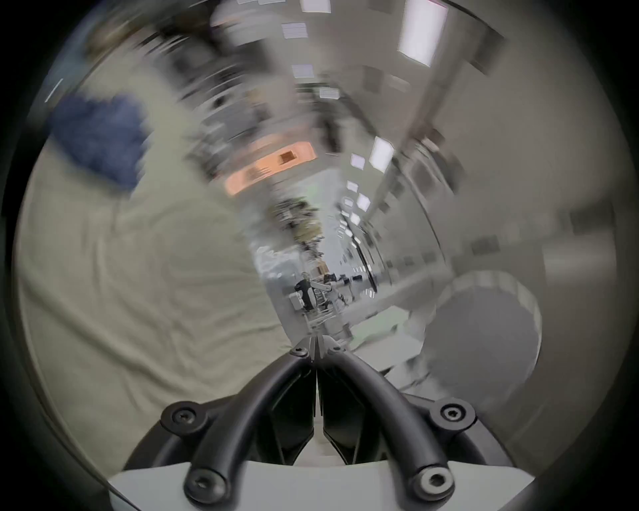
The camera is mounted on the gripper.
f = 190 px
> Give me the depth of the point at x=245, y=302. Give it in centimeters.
About 78.5 cm from the camera.
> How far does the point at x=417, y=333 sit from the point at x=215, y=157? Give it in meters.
I get 7.039 m.
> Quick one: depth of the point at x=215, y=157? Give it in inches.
It's roughly 31.6 in from the lens.
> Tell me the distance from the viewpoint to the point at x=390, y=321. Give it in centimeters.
Roughly 388.7 cm.
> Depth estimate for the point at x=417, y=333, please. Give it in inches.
The depth is 223.1 in.
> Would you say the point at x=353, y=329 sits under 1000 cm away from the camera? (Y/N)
Y
